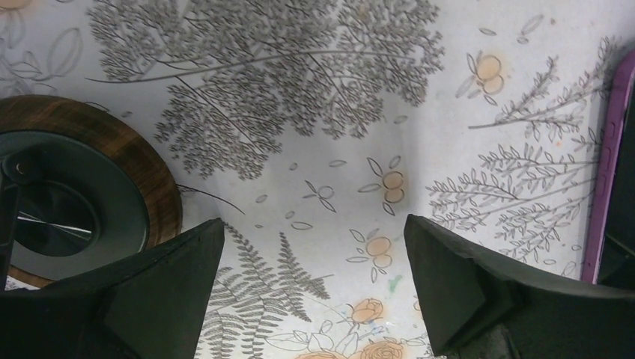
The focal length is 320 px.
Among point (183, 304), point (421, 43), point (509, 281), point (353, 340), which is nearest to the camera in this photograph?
point (509, 281)

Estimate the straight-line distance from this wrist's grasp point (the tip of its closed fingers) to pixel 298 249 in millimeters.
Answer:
20

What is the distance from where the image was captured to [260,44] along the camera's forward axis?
12.2 cm

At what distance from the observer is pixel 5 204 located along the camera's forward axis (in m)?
0.122

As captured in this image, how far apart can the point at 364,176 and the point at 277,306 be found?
8.7 centimetres

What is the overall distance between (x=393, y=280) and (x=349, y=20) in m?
0.129

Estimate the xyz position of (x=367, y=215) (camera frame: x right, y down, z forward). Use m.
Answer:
(0.023, 0.016, 0.156)

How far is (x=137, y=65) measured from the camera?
0.397ft

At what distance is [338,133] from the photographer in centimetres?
13.9

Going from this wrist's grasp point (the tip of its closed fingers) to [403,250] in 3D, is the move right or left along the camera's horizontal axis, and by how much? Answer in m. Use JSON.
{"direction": "right", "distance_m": 0.046}

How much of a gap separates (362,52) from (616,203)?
14.4 centimetres

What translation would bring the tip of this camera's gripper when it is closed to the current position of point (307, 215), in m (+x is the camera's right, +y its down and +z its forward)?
(-0.003, -0.003, 0.004)

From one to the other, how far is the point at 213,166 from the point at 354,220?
0.230 ft

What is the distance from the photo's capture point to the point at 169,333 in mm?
95

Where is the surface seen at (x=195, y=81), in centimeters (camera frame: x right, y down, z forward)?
(-4.8, -4.0, 12.5)

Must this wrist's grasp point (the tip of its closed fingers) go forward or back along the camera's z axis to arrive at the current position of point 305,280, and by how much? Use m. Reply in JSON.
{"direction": "forward", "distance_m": 0.020}

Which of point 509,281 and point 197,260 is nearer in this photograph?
point 509,281

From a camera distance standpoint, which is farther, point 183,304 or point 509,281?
point 183,304

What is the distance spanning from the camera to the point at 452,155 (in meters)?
0.147

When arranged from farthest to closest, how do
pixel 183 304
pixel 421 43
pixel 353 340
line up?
pixel 353 340 → pixel 421 43 → pixel 183 304

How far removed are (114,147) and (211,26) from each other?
59 millimetres

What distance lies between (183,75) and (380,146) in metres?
0.086

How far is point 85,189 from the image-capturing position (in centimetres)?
12.6

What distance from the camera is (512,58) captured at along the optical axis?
0.131 meters

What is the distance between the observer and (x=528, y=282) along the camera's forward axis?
0.069 m

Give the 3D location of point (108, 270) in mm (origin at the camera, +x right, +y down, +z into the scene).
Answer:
(-55, 23, 83)
